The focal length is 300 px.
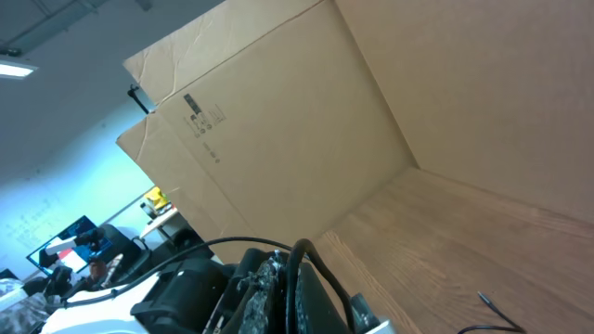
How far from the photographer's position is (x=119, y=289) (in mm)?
356

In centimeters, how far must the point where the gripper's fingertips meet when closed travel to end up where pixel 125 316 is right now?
29.4

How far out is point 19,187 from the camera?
3166mm

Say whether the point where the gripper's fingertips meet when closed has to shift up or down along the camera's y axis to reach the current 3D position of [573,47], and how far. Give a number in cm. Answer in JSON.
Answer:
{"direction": "up", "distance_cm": 19.9}

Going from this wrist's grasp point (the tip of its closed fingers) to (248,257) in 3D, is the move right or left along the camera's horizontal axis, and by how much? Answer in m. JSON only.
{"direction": "left", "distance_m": 0.042}

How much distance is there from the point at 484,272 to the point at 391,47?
57.8 cm

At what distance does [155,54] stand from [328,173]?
0.651m

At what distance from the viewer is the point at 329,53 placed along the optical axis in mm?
980

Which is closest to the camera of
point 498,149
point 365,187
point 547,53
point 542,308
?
point 547,53

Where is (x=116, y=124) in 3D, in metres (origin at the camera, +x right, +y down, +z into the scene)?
(-1.960, -0.450, 3.283)

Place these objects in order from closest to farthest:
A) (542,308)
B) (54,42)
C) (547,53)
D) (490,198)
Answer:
(547,53)
(542,308)
(490,198)
(54,42)

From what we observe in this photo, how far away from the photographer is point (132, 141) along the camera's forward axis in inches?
34.66

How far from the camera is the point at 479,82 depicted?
59.7cm

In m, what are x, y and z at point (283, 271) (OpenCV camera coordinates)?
(-0.003, 0.029, 0.083)

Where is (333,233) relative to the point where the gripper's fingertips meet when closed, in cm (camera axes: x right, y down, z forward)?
(13.5, 20.2, 96.0)

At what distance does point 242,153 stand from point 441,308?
2.226ft

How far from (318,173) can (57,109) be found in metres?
3.332

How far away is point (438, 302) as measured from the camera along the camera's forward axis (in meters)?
0.615

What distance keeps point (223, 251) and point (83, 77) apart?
309.9 centimetres

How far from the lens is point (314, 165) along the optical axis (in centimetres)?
104.0

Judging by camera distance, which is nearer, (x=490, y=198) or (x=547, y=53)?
(x=547, y=53)

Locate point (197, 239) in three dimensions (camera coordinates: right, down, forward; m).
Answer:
(-1.149, 0.869, 3.528)

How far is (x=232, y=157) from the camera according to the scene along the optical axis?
968 millimetres

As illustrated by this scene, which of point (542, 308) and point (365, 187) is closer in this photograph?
point (542, 308)

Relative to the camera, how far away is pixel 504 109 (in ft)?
1.918

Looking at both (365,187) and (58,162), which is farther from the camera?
(58,162)

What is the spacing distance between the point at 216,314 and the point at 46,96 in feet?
12.476
